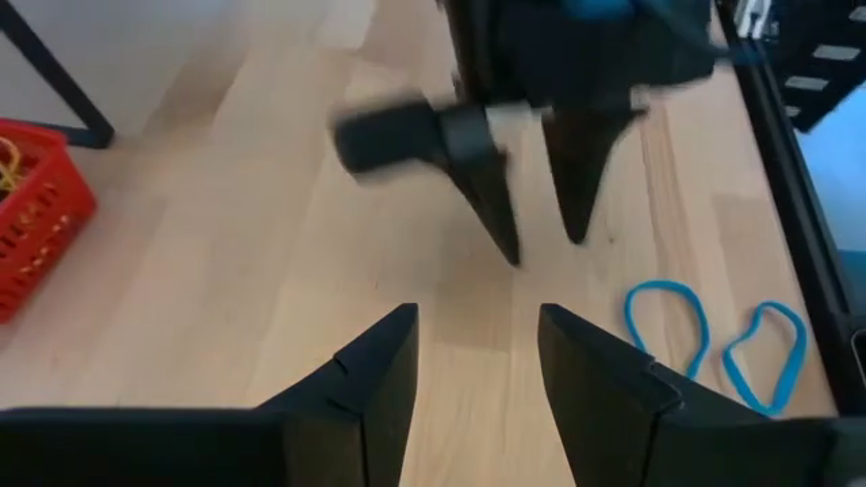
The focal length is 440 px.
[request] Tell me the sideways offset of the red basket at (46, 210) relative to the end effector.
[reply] left: 23.5 centimetres
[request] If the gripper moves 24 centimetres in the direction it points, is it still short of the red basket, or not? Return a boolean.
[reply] false
